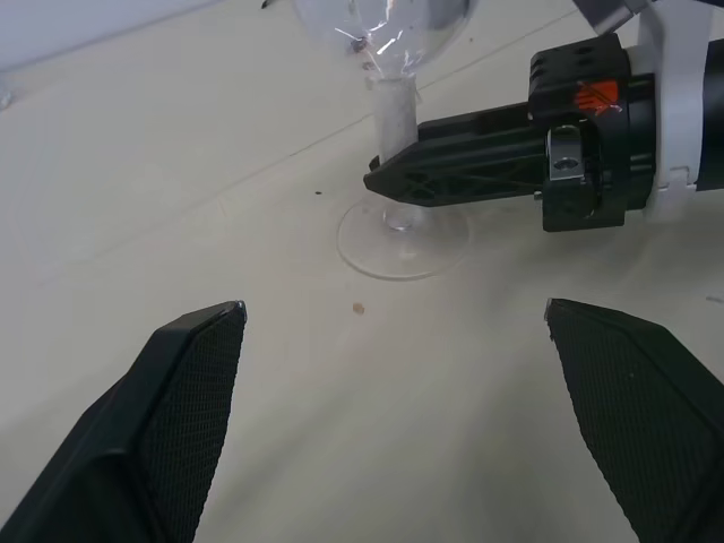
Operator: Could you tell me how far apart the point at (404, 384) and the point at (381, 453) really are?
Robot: Approximately 27 mm
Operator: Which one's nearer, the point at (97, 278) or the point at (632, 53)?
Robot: The point at (632, 53)
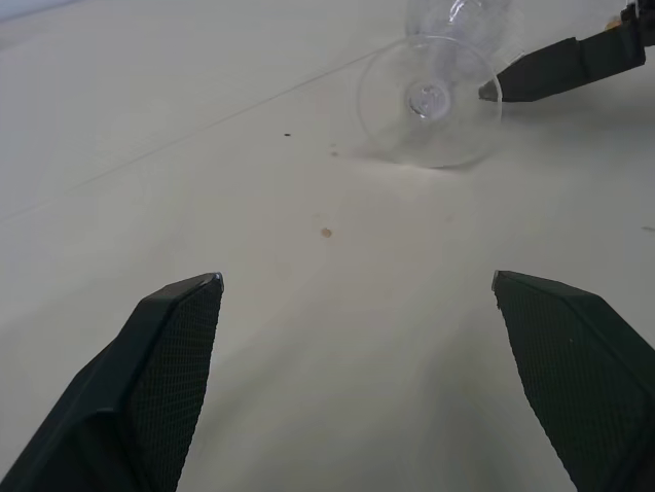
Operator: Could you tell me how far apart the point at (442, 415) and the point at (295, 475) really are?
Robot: Approximately 46 mm
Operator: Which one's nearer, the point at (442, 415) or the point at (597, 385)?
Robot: The point at (597, 385)
